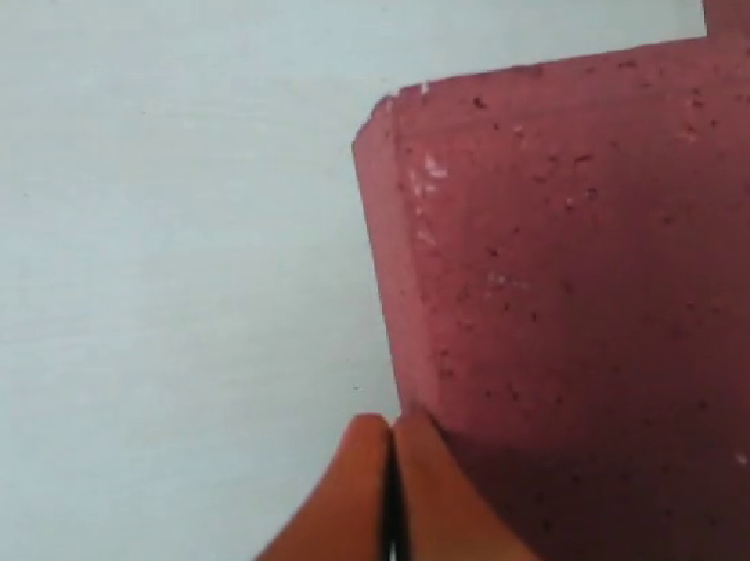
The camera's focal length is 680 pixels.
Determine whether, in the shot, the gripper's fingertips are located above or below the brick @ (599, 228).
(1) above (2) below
2
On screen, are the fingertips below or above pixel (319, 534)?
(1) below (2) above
2
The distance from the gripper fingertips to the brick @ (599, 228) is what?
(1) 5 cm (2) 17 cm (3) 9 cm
1
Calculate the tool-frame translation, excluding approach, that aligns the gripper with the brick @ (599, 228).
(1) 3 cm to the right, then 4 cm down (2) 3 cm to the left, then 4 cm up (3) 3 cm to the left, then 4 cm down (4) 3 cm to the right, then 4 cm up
4
